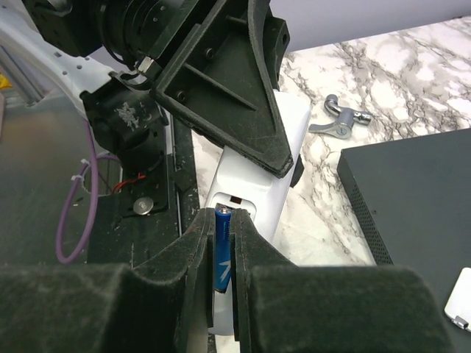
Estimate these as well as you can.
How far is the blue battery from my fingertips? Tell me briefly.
The Euclidean distance from the gripper fingertips to the blue battery is 0.4 in.
